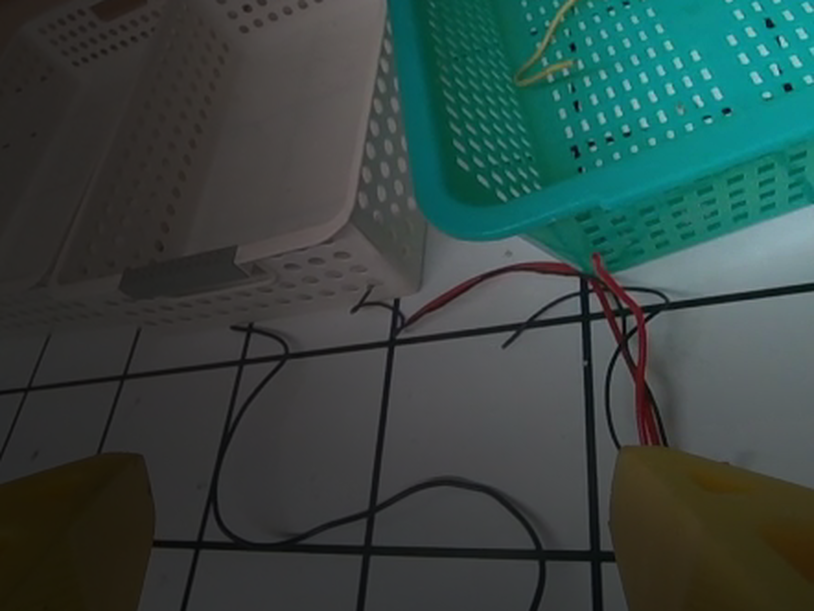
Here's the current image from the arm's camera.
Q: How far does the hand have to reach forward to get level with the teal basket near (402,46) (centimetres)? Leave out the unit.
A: 26
